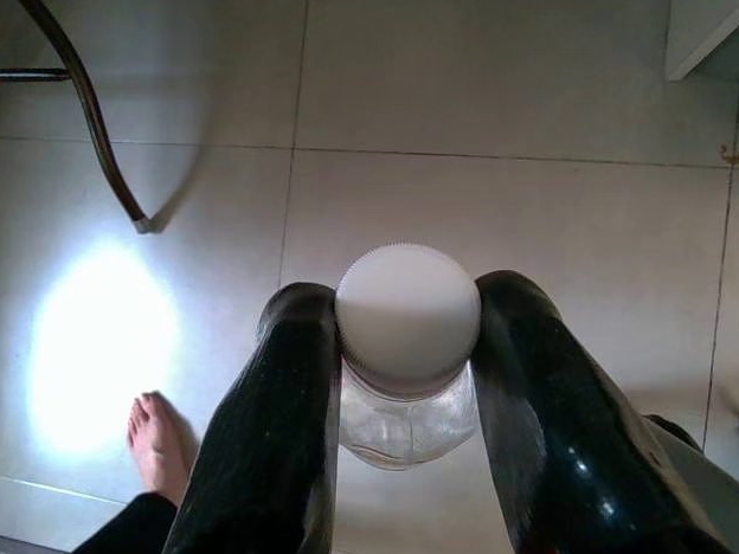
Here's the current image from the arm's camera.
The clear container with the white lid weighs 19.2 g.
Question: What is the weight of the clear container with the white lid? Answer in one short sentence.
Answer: The clear container with the white lid weighs 19.2 g.

Question: So how far away from us is pixel 62,174 in this picture, in cm? Just the number.
Answer: 82.0

Question: the depth at pixel 135,360, in cm? Just the number.
Answer: 75.9

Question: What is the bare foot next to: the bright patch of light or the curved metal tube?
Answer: The bare foot is next to the bright patch of light on the floor.

Question: I want to know how far the white cap near 407,314 is from the camera. Measure in cm. Just the number.
Answer: 8.4

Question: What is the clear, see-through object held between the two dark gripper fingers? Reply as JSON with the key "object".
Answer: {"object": "jar"}

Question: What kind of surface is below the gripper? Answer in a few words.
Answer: A pale tiled floor.

Question: When you look at this photo, can you tell me which of the two, pixel 589,298 or pixel 15,285, is positioned farther away from the camera that took it?
Answer: pixel 15,285

